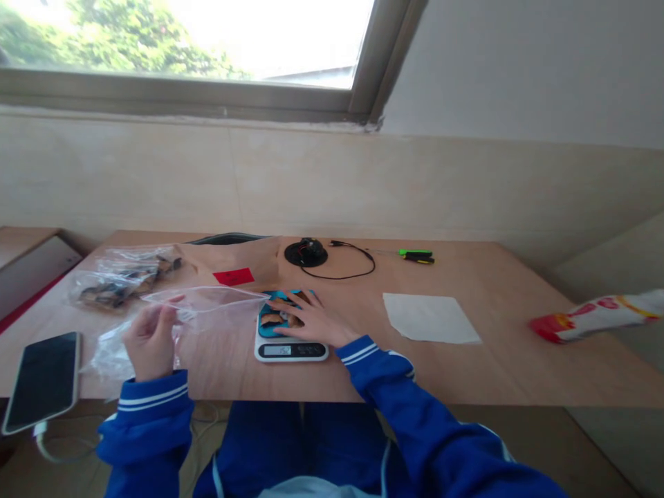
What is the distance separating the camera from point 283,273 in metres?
0.558

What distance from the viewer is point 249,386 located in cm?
33.9

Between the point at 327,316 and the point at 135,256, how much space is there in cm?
47.1

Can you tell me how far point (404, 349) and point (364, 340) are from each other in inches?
5.07

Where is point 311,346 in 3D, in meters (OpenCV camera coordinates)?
(-0.039, 0.240, 0.406)

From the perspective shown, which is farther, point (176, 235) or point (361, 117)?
point (176, 235)

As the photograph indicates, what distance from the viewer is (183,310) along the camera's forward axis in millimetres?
255

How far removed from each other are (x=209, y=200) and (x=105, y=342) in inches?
18.10

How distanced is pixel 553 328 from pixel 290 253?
57.4 cm

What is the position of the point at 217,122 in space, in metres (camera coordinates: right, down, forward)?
(-0.229, -0.337, 0.408)

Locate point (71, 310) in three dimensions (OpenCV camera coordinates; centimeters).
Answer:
(-52.0, 16.5, 34.6)

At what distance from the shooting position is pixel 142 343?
0.215 m

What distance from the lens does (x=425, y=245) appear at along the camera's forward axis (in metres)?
0.725

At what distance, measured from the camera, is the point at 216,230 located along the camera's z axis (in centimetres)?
60.9

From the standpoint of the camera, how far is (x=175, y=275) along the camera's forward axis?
1.558ft

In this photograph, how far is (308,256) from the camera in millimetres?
600

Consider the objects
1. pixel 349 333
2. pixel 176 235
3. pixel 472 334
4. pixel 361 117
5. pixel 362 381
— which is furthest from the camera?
pixel 176 235

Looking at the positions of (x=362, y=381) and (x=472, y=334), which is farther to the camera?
(x=472, y=334)

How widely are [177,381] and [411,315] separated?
459mm

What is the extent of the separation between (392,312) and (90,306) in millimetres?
647

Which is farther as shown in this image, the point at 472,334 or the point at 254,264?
the point at 472,334

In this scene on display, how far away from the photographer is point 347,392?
1.186 feet

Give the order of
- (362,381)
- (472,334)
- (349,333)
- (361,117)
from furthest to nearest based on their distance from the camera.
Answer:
1. (472,334)
2. (361,117)
3. (349,333)
4. (362,381)
